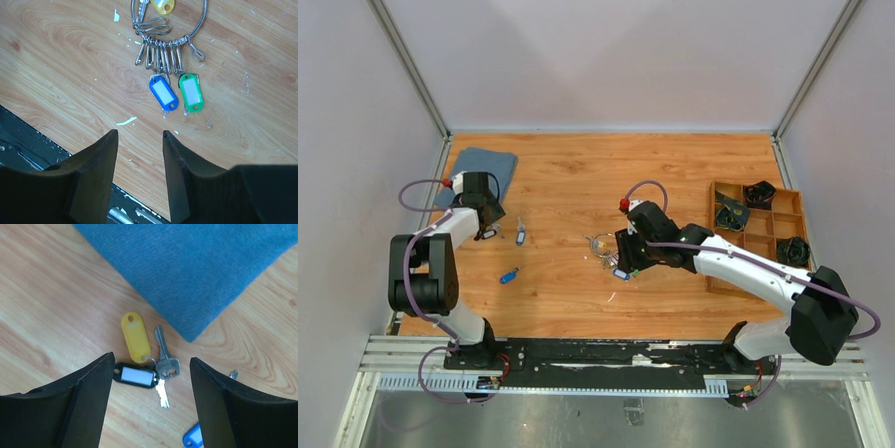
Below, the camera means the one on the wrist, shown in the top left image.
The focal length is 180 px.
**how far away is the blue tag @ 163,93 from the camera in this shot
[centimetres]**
23 centimetres.

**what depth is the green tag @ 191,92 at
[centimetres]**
22 centimetres.

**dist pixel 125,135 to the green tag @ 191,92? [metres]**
0.11 metres.

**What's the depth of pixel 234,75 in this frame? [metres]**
0.21 metres.

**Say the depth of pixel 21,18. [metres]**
0.26 metres.

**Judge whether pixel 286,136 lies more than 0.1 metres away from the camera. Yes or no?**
Yes.

